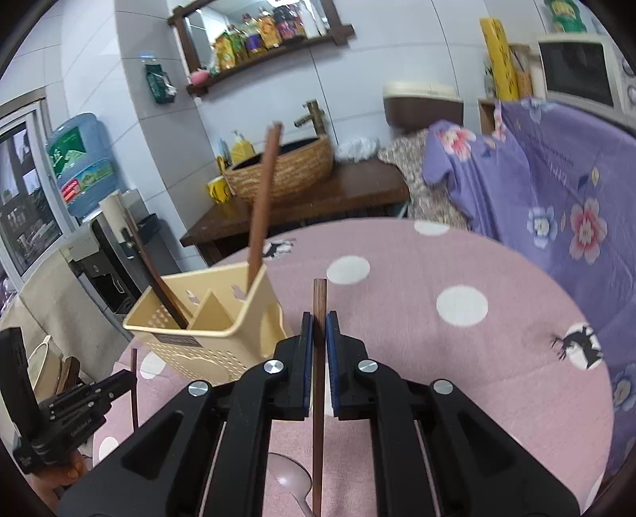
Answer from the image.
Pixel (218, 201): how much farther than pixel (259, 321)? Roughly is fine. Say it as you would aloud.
eighty-four centimetres
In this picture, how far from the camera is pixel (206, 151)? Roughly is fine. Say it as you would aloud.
one hundred centimetres
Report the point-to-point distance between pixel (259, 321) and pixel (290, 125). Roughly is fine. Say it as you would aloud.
one hundred two centimetres
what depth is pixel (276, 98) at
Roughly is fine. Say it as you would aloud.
eighty-nine centimetres
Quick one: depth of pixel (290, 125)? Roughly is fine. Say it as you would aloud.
ninety-six centimetres
